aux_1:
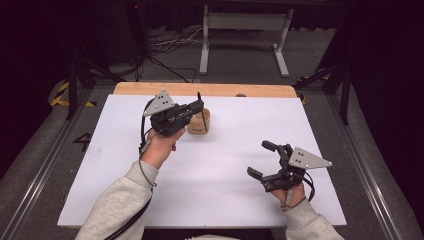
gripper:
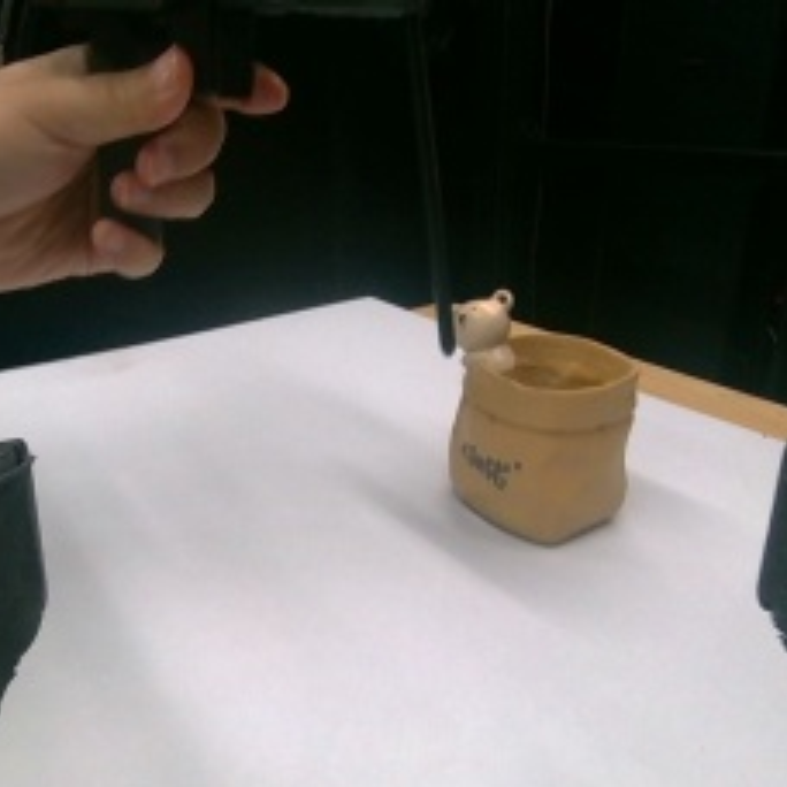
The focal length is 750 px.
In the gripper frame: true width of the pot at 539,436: 8 cm
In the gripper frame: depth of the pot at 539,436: 32 cm
